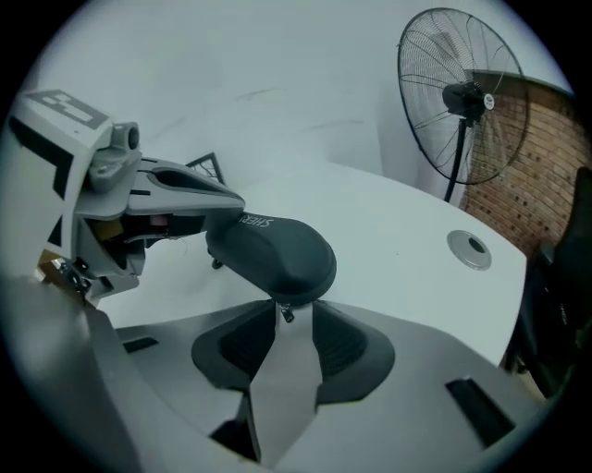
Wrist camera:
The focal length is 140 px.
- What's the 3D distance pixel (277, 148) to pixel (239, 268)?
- Roughly 43.4 centimetres
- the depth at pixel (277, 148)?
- Roughly 42.5 centimetres
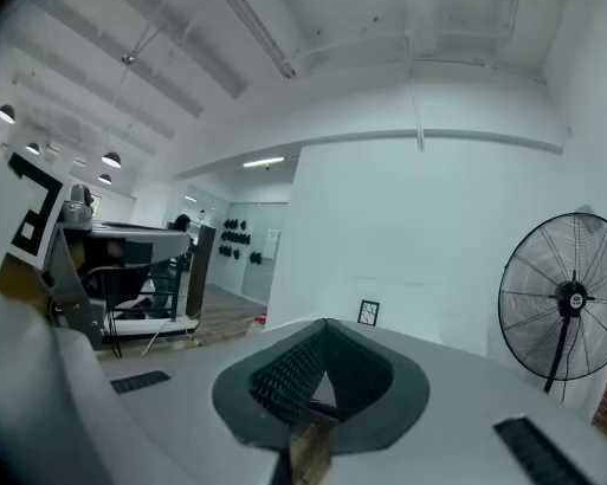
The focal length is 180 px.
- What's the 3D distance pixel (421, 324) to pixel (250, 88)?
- Roughly 411.2 centimetres
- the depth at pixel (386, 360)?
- Roughly 6.3 centimetres
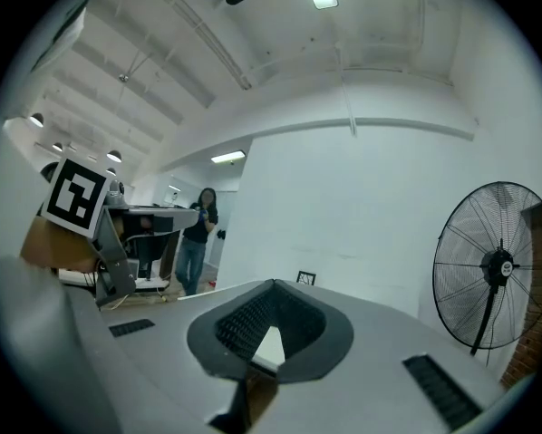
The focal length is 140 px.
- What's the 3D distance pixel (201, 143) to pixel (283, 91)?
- Roughly 153.0 centimetres
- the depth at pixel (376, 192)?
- Roughly 79.2 centimetres
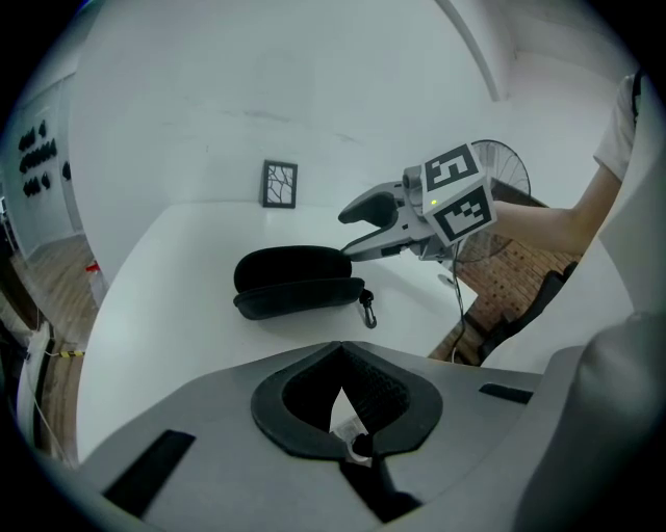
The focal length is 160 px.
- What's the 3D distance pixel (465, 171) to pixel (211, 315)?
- Roughly 30.7 centimetres
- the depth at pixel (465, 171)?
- Roughly 10.1 centimetres
